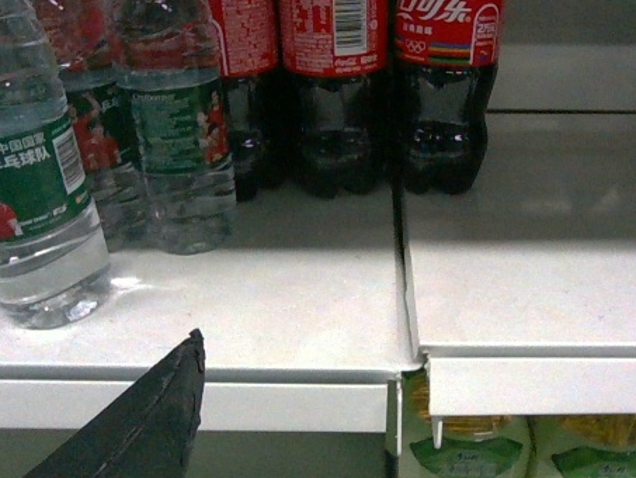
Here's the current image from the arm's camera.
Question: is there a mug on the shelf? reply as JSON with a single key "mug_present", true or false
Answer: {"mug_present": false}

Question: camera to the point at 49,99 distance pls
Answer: Approx. 0.289 metres

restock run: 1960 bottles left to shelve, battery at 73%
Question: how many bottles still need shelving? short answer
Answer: 1960 bottles left

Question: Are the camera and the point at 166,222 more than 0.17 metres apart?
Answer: Yes

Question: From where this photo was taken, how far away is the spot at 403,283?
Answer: Approx. 0.364 metres

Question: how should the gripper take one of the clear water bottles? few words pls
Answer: Gently around the body, kept upright

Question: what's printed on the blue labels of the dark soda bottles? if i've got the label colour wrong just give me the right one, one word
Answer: Red

